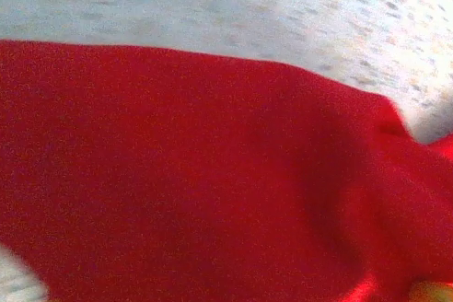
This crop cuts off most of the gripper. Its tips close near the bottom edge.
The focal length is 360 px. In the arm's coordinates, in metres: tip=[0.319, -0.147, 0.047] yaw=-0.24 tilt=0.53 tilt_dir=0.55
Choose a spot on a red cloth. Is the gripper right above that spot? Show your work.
Red cloth: at (237, 217)
Spot straight below the gripper: (280, 298)
Offset right in the image: about -0.012 m
Offset up in the image: about 0.024 m
Image right, in the arm's axes = (cos(yaw), sin(yaw)) = (cos(-0.24), sin(-0.24)) = (0.971, -0.238)
Image up, in the arm's axes = (-sin(yaw), cos(yaw)) = (0.238, 0.971)
Move = offset right * image right + offset up * image up = -0.012 * (0.971, -0.238) + 0.024 * (0.238, 0.971) = (-0.006, 0.026) m
New position = tip + move = (0.319, -0.147) + (-0.006, 0.026) = (0.313, -0.121) m
Length of the move = sqrt((-0.006)^2 + 0.026^2) = 0.027 m
Lined up (within 0.02 m)? 0.027 >= 0.02, so no
